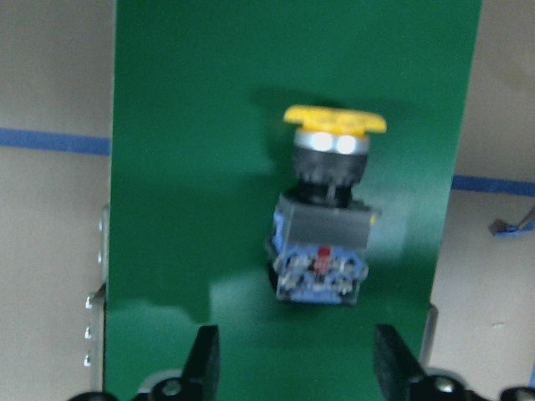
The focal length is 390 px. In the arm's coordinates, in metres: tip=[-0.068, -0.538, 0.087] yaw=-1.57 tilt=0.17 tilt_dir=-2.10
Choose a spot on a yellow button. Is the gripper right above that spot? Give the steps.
Yellow button: pixel (326, 219)
Going straight down, the gripper lands at: (291, 319)
Error right in the picture ≈ 0.008 m
Error up in the picture ≈ 0.054 m
Picture right, in the arm's axes = (cos(yaw), sin(yaw)) = (cos(-1.57), sin(-1.57)) = (0.001, -1.000)
Picture up, in the arm's axes = (-sin(yaw), cos(yaw)) = (1.000, 0.001)
Move = error right * picture right + error up * picture up = 0.008 * (0.001, -1.000) + 0.054 * (1.000, 0.001) = (0.054, -0.008) m
Target = tip + move = (-0.068, -0.538) + (0.054, -0.008) = (-0.014, -0.546) m
Length of the move = sqrt(0.054^2 + (-0.008)^2) = 0.055 m
Lined up (within 0.02 m)? 0.055 >= 0.02, so no
